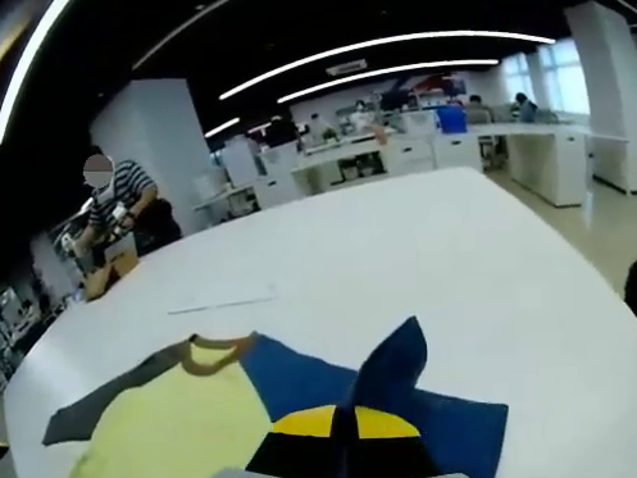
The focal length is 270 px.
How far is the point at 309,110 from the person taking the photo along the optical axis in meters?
5.23

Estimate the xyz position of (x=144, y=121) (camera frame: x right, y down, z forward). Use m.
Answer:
(-1.974, -1.417, 2.432)

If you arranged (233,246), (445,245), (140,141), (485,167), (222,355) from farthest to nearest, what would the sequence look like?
(485,167)
(140,141)
(233,246)
(445,245)
(222,355)

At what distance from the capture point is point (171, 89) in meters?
2.90

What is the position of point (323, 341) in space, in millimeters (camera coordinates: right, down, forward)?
(5, 110, 280)

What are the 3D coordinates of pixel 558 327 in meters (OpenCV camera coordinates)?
(0.219, 0.071, 0.167)

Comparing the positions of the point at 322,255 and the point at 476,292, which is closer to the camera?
the point at 476,292

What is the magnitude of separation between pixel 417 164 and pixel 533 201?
1270 millimetres

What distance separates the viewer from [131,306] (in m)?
0.62

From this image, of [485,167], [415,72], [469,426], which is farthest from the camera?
[415,72]

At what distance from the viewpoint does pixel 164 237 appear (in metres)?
1.50

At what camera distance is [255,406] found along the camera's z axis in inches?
8.37

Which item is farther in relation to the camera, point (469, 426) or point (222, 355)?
point (222, 355)

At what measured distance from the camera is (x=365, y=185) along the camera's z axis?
34.43 inches

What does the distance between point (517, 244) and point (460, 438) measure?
292 millimetres

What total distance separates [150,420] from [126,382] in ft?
0.45

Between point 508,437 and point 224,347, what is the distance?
1.072 feet

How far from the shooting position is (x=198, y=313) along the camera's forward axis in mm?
441

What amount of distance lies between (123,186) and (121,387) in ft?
4.52

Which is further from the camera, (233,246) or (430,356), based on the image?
(233,246)

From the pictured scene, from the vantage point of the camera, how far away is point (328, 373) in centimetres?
23.6

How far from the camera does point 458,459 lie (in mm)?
116

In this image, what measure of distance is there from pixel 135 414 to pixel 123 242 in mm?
1255
